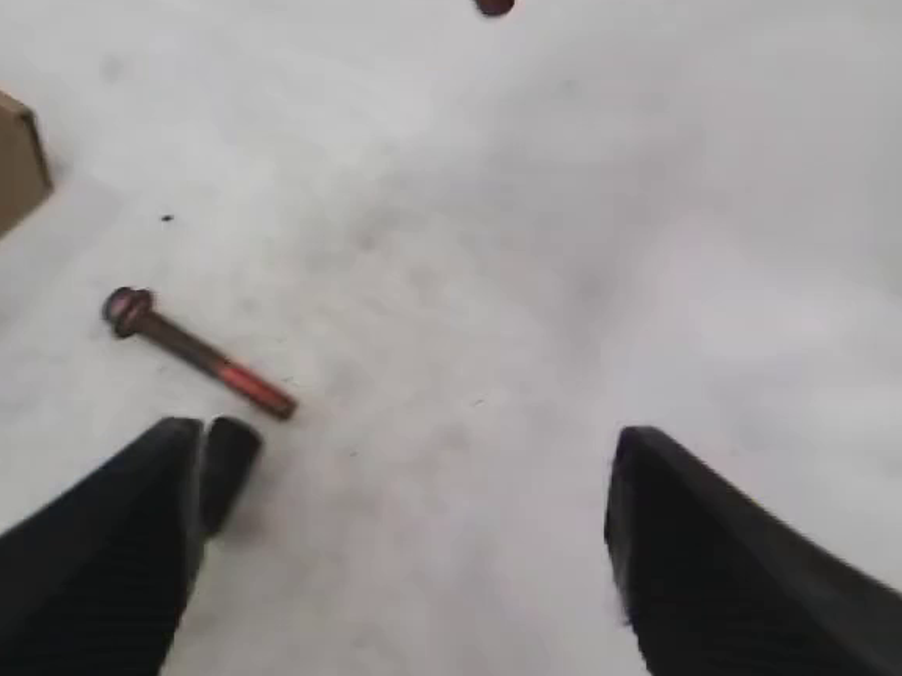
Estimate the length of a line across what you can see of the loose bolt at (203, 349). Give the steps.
Real size ≈ 7.3 cm
Edge pixels: (106, 299), (291, 395)
Size in the image = √((291 - 106)² + (395 - 299)²) = 208 px
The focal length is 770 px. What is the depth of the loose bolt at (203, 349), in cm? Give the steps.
Depth = focal length × real size / size in the image = 770 × 7.3 / 208 = 27.0 cm
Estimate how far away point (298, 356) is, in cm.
28.0
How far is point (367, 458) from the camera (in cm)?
25.9
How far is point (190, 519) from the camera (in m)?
0.112
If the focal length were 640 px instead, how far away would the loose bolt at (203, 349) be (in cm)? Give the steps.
Depth = focal length × real size / size in the image = 640 × 7.3 / 208 = 22.5 cm
